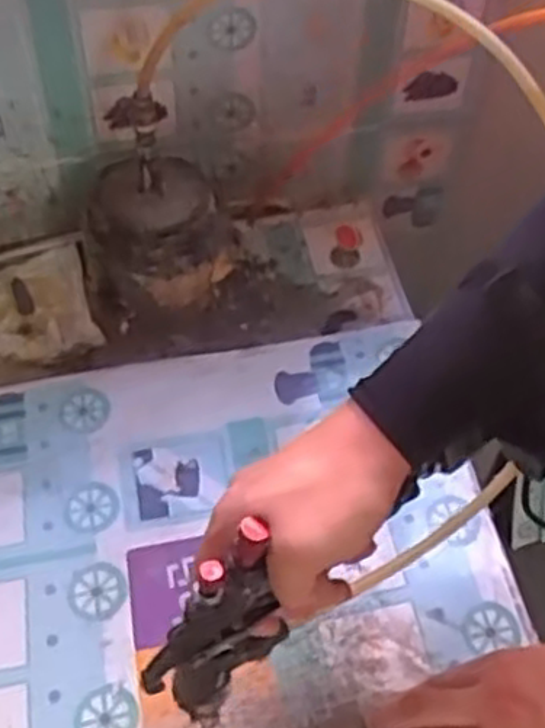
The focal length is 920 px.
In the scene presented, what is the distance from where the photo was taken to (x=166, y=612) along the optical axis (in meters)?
0.636

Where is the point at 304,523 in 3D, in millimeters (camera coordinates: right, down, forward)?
(15, 73, 428)

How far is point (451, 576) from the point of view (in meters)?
0.647

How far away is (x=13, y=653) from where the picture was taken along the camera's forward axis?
0.618 meters

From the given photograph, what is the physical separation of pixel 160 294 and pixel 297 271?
14.0 centimetres

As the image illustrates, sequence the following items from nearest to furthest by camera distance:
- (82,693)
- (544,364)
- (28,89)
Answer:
(544,364) → (82,693) → (28,89)

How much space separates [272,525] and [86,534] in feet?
0.897

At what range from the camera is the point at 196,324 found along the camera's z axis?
76.0 centimetres

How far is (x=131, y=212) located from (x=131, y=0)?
152mm

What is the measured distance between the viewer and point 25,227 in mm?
794

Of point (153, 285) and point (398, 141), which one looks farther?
point (398, 141)

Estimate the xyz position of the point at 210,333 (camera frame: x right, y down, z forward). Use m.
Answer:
(-0.051, -0.026, 0.755)

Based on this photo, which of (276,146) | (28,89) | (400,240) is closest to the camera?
(28,89)

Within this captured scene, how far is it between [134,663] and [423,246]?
0.504 metres

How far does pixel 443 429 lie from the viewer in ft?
1.506

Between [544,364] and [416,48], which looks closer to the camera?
[544,364]

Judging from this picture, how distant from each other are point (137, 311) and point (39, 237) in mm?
122

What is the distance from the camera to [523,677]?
1.699ft

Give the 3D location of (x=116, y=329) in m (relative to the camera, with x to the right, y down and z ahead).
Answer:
(-0.125, -0.029, 0.752)

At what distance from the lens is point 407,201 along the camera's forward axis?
2.879ft

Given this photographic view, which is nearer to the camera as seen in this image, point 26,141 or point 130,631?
point 130,631

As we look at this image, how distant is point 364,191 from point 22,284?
315 millimetres

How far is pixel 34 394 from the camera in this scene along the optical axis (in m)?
0.725
